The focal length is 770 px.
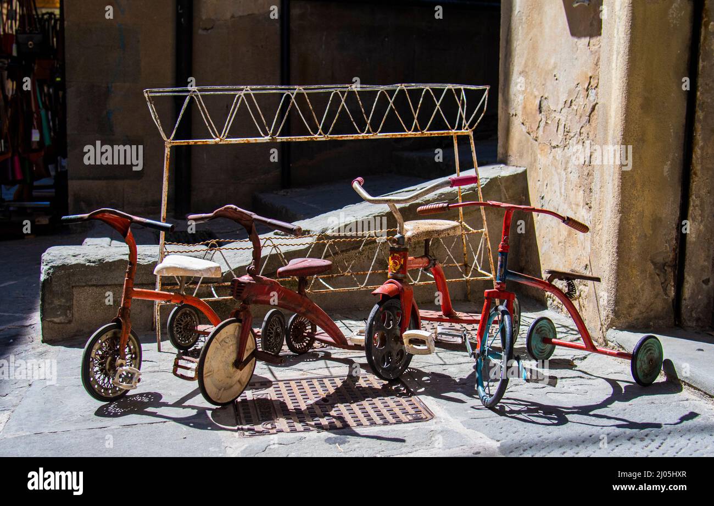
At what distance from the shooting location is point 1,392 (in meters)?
4.52

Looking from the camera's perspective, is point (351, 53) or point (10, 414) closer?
point (10, 414)

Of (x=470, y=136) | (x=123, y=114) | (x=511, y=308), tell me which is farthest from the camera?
(x=123, y=114)

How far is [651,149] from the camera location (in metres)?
5.15

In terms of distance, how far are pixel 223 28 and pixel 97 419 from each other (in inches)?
257

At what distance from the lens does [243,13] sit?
9.48 metres

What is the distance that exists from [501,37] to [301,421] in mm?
4373

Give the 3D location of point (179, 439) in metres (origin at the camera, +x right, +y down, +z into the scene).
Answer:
(-0.89, 0.93, 3.83)

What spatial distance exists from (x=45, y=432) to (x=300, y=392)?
141 centimetres

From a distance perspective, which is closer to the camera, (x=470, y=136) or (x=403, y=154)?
(x=470, y=136)

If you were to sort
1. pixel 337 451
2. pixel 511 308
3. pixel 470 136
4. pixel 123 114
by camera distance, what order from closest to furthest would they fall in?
pixel 337 451 → pixel 511 308 → pixel 470 136 → pixel 123 114

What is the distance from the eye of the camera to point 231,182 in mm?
9852

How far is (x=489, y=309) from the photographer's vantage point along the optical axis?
4406mm

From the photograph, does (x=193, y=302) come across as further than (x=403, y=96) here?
No

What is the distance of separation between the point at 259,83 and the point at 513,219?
14.6 feet

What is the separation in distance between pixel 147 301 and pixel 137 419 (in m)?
1.66

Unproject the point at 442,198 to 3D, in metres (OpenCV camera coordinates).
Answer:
(0.71, -0.45, 6.32)

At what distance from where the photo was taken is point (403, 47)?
10.2 m

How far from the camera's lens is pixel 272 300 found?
4.45 meters

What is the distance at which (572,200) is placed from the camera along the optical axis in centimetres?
582

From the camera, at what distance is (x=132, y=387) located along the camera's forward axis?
4285 mm

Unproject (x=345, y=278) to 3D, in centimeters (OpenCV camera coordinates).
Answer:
(-9, 20, 616)

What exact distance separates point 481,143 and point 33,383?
644cm
